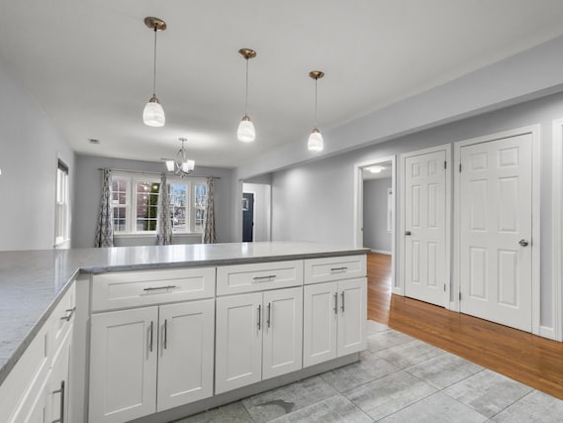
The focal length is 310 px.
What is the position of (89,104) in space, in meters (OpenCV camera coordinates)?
(-2.27, -1.27, 3.79)

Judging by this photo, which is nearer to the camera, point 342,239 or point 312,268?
point 312,268

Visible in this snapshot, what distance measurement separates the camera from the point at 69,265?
1592 mm

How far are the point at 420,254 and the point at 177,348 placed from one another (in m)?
3.43

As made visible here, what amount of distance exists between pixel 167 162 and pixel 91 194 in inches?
120

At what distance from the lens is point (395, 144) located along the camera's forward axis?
179 inches

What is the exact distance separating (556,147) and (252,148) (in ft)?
15.0

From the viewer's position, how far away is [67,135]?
5.22m

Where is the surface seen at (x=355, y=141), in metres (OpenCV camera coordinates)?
(0.98, -0.93, 4.09)

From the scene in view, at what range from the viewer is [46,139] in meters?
4.15

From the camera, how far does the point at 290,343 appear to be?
81.2 inches

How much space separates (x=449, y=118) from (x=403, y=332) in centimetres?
211

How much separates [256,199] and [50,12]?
7.96 metres

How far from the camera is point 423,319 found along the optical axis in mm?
3418

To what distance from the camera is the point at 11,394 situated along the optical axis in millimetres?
722

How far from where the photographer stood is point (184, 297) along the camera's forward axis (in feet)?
5.69

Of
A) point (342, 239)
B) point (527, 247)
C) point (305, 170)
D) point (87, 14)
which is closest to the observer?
point (87, 14)

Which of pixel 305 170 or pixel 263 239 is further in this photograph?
pixel 263 239

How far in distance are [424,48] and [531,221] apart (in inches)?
79.6

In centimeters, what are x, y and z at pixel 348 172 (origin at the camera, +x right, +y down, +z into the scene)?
(121, -69, 554)

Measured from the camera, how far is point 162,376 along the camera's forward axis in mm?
1670

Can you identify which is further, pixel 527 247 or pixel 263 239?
pixel 263 239

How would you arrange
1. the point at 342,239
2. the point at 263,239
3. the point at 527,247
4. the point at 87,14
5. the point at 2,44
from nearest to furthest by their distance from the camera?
the point at 87,14 → the point at 2,44 → the point at 527,247 → the point at 342,239 → the point at 263,239
